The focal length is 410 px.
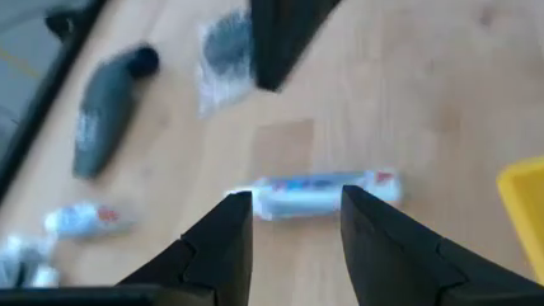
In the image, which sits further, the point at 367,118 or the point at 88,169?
the point at 88,169

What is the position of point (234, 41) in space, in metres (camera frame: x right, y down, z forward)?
(-0.034, -0.102, 0.368)

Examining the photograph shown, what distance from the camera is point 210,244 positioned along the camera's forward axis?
0.243 feet

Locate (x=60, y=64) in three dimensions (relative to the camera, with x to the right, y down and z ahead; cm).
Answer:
(-27.2, -11.4, 51.1)

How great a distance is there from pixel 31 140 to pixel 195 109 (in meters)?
0.239

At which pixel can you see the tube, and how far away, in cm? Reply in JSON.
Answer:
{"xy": [322, 194], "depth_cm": 23.9}

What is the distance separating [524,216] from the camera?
15.5cm

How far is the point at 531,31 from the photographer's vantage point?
25.1 centimetres

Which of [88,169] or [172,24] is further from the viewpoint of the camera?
[172,24]

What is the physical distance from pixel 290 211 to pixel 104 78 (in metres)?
0.246

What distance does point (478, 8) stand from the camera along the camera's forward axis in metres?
0.277

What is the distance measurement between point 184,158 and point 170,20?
7.92 inches

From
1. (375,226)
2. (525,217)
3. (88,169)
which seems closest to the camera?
(375,226)

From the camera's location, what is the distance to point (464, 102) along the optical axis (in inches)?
9.81

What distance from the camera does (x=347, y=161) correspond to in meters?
0.266

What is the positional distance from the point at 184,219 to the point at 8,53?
3556 mm

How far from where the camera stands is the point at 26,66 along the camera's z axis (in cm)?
281.9

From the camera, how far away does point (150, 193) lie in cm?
33.6
